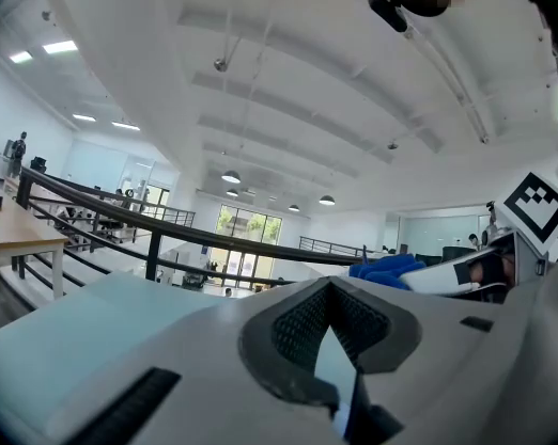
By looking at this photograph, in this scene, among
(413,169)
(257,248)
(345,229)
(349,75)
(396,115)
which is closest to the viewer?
(257,248)

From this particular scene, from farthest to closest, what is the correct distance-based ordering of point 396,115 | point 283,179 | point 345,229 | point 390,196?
point 283,179, point 345,229, point 390,196, point 396,115

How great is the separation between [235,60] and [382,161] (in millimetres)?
4725

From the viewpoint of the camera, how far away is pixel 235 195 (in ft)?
21.998

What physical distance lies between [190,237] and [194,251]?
7182 mm

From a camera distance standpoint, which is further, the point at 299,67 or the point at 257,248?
the point at 299,67

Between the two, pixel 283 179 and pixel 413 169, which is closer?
pixel 413 169

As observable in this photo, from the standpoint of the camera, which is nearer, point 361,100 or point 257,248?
point 257,248

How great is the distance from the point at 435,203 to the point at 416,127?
1879mm

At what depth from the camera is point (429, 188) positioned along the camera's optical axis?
9.911ft

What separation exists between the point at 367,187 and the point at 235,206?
17.297ft

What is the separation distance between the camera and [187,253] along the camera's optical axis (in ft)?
21.981

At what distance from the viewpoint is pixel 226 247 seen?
94.8 cm

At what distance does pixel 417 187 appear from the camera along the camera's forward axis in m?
3.361

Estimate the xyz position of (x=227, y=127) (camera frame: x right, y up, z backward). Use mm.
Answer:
(-1551, 2706, -4023)

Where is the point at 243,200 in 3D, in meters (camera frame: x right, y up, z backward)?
(-1.586, 0.969, -6.922)

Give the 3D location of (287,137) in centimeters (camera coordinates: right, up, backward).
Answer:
(21.2, 247.1, -419.3)

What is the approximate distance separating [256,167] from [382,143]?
180.04 inches

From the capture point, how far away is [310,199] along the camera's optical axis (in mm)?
7137

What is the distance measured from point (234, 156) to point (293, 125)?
2.634 m

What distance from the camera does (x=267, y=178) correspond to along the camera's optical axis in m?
6.669

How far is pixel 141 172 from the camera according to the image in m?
4.333

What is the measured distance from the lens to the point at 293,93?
8.647ft
